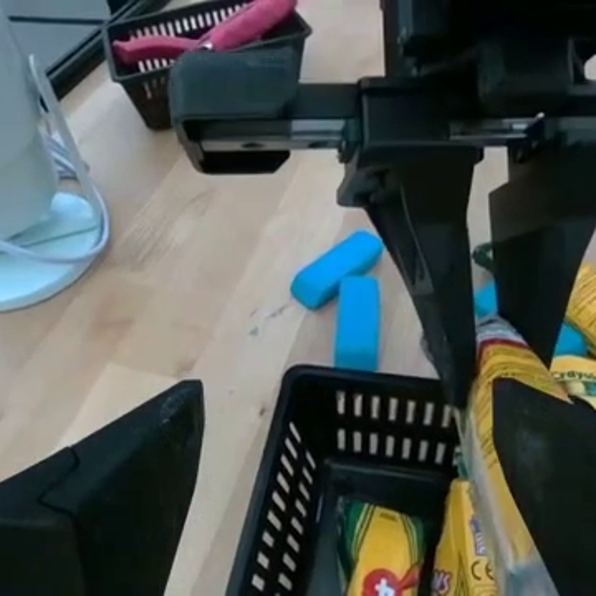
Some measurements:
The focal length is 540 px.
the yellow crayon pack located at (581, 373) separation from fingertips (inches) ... 7.1
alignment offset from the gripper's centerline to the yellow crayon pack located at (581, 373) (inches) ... right by 4.7, then down by 2.2
